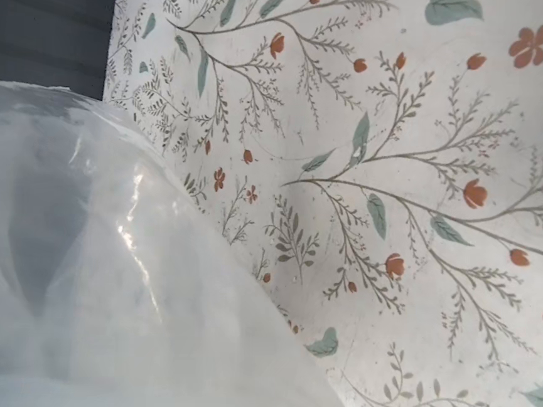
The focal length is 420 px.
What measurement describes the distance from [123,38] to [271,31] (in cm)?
27.9

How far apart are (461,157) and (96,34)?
0.546m

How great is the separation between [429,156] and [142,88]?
350 millimetres

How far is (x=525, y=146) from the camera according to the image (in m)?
0.155

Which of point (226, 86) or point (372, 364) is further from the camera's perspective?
point (226, 86)

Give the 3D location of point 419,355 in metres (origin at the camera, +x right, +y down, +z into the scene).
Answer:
(0.070, 0.067, 0.190)

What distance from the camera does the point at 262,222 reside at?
0.293 meters

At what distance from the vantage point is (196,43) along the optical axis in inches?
15.00

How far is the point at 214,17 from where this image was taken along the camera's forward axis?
14.14 inches

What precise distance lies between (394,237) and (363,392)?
0.255 ft

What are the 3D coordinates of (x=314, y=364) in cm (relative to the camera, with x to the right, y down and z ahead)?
(2.7, 8.7, 24.5)

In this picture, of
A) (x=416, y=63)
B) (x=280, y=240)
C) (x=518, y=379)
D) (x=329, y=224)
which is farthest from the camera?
(x=280, y=240)

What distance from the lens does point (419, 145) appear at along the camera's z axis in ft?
0.642

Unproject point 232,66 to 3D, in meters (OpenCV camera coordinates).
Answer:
(-0.026, -0.097, 0.333)

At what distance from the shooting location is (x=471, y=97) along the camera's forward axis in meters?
0.175

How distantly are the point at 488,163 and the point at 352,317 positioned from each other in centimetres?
10.5

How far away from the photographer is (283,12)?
0.286 metres

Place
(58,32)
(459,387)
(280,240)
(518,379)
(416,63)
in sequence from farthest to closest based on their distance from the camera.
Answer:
(58,32) > (280,240) > (416,63) > (459,387) > (518,379)

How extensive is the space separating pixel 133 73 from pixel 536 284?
444mm

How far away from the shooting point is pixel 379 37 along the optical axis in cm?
21.9

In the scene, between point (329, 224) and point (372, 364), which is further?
point (329, 224)

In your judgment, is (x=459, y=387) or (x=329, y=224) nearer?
(x=459, y=387)

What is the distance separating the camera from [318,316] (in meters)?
0.245
